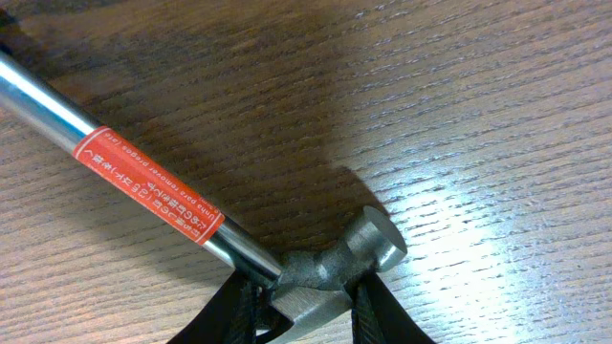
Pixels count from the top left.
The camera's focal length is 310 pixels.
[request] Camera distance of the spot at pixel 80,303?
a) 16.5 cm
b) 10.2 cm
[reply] b) 10.2 cm
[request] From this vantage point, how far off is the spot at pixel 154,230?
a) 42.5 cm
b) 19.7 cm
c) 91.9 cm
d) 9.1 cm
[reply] d) 9.1 cm
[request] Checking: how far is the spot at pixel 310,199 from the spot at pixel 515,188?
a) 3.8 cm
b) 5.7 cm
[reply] b) 5.7 cm
